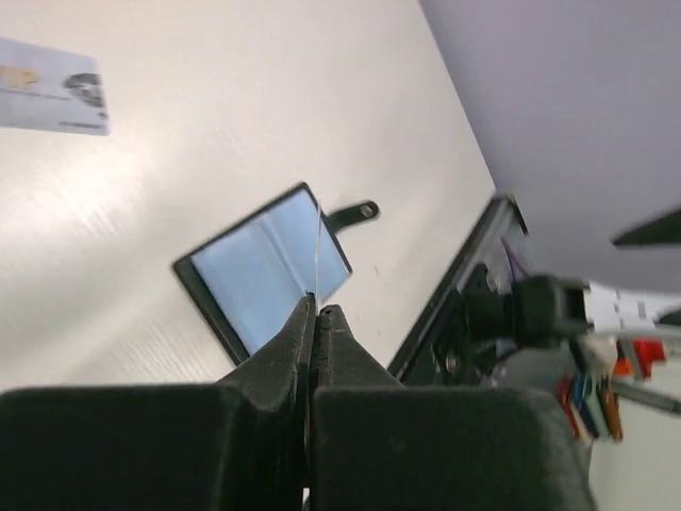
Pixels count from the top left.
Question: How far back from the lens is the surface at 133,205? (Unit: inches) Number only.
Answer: 11.0

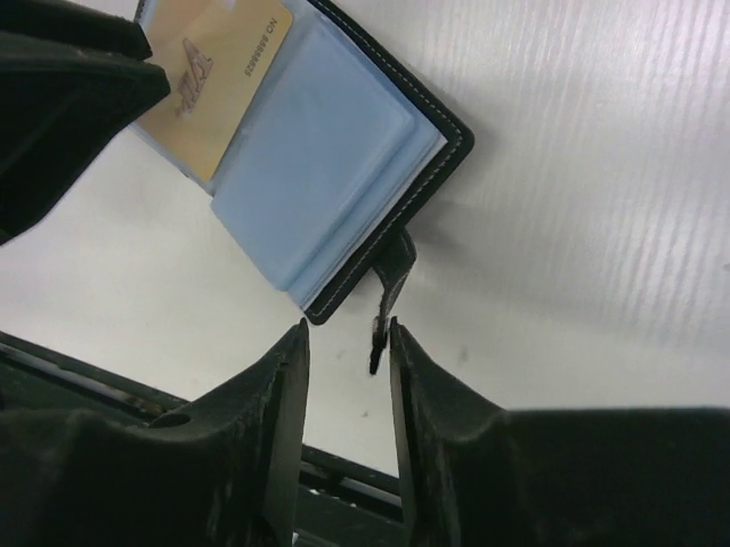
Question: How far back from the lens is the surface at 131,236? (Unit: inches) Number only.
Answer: 10.0

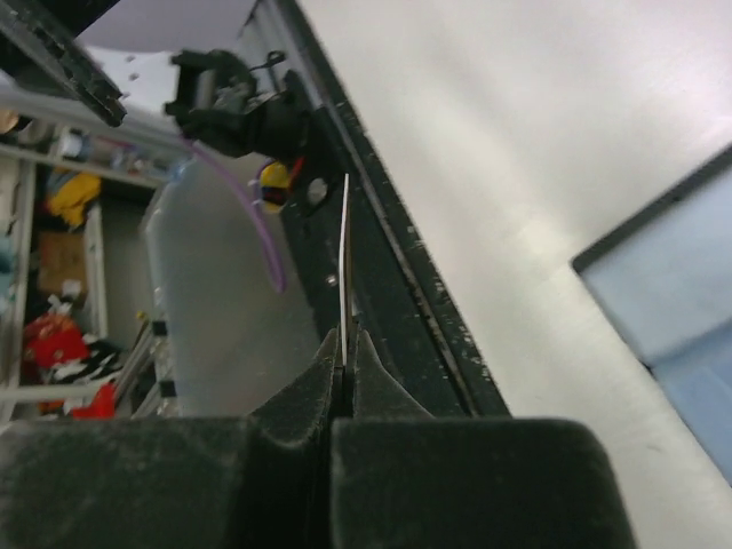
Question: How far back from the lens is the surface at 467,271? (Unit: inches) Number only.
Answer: 13.4

